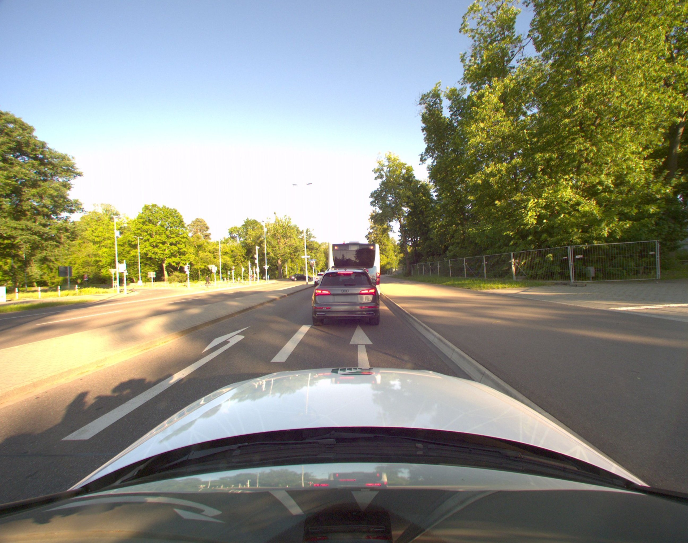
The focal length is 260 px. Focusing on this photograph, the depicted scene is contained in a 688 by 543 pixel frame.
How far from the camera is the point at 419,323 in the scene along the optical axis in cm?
667

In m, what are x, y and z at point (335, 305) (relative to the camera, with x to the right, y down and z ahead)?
(-0.35, 0.91, 6.64)

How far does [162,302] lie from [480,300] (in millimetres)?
16968

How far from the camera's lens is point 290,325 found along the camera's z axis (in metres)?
7.43

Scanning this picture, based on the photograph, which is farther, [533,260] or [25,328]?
[533,260]

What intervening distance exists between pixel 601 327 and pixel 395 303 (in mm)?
6379

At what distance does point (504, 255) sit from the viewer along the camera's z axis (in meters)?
18.3

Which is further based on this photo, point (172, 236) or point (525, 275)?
point (172, 236)

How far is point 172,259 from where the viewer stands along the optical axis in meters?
67.1

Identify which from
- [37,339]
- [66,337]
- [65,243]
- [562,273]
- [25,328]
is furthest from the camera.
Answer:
[65,243]

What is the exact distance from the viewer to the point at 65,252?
26931mm

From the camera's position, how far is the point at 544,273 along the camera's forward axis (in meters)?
16.0

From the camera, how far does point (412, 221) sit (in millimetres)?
40873

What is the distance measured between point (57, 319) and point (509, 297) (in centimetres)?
1710

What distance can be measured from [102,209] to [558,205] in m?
96.8

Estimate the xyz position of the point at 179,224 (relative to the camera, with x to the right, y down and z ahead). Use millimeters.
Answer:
(-46362, -12167, 70577)

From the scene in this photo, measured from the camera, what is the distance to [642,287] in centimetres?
1041

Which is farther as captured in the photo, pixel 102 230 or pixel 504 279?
pixel 102 230

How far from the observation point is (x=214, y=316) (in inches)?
329

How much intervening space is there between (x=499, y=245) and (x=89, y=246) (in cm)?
8772

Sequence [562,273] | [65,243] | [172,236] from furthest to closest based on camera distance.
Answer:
[172,236], [65,243], [562,273]

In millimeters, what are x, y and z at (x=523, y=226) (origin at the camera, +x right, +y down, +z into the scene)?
(11390, -2824, 16819)

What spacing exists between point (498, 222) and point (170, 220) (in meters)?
74.5
